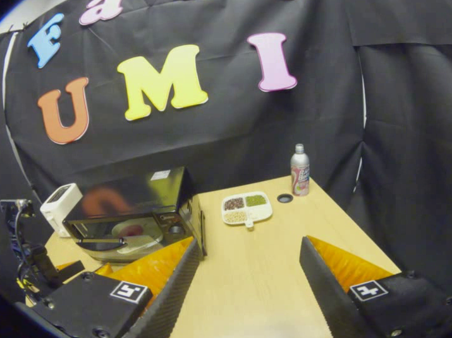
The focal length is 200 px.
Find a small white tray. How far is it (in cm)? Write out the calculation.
Location: (256, 213)
Edge pixels: (221, 214), (271, 206)
Size in pixels = √((271 - 221)² + (214 - 206)²) = 51 px
Physical size ≈ 16.1 cm
Distance from the camera = focal length × physical size / size in pixels = 200 × 16.1 / 51 = 63.1 cm
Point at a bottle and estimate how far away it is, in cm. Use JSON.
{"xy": [298, 164], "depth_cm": 63.2}
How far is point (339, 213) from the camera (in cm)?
54.4
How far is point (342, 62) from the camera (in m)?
0.74
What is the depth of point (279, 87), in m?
0.75
